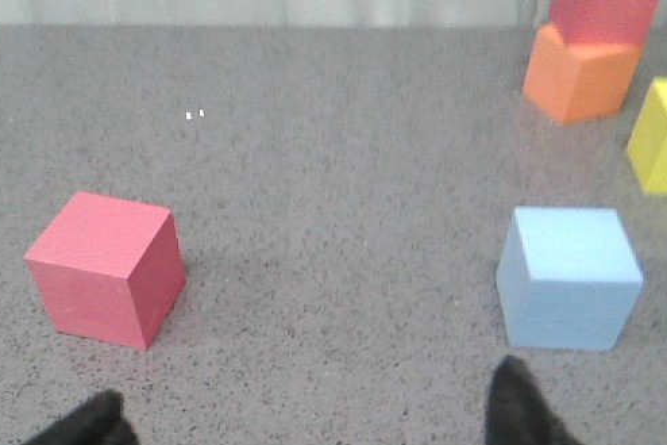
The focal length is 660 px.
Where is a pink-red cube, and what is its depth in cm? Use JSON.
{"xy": [107, 267], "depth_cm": 35.2}
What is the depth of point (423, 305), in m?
0.417
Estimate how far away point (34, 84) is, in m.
0.609
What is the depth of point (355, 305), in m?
0.417
